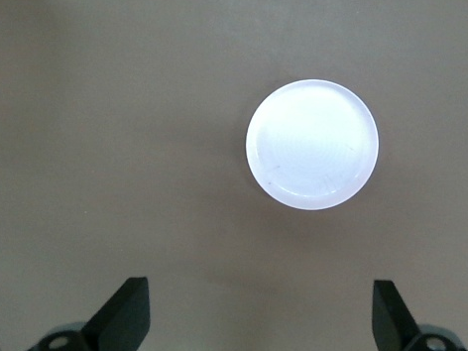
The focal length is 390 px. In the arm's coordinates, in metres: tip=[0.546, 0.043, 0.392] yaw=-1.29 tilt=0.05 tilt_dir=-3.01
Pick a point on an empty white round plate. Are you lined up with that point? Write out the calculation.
Empty white round plate: at (311, 144)
Going straight down, the gripper lands at: (281, 146)
Offset right in the picture ~ 0.043 m
Offset up in the picture ~ 0.002 m
Picture right, in the arm's axes = (cos(yaw), sin(yaw)) = (cos(-1.29), sin(-1.29)) = (0.277, -0.961)
Picture up, in the arm's axes = (-sin(yaw), cos(yaw)) = (0.961, 0.277)
Move = offset right * picture right + offset up * picture up = 0.043 * (0.277, -0.961) + 0.002 * (0.961, 0.277) = (0.014, -0.041) m
New position = tip + move = (0.546, 0.043) + (0.014, -0.041) = (0.560, 0.002) m
Length of the move = sqrt(0.014**2 + (-0.041)**2) = 0.043 m
Lined up (within 0.02 m)? 0.043 >= 0.02, so no
